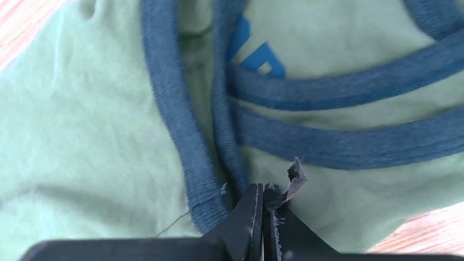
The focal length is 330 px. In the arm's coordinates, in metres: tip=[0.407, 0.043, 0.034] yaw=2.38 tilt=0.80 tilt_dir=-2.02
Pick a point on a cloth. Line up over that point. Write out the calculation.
Cloth: pixel (197, 73)
Where the gripper would land: (266, 193)
Gap right in the image ~ -0.035 m
Gap up in the image ~ 0.055 m
Image right, in the arm's axes = (cos(yaw), sin(yaw)) = (cos(2.38), sin(2.38)) = (-0.724, 0.690)
Image up, in the arm's axes = (-sin(yaw), cos(yaw)) = (-0.690, -0.724)
Move = gap right * image right + gap up * image up = -0.035 * (-0.724, 0.690) + 0.055 * (-0.690, -0.724) = (-0.013, -0.064) m
Target = tip + move = (0.407, 0.043) + (-0.013, -0.064) = (0.394, -0.021) m
Distance to move = sqrt((-0.013)**2 + (-0.064)**2) = 0.065 m
Lined up to begin with (within 0.02 m)? 0.065 >= 0.02, so no
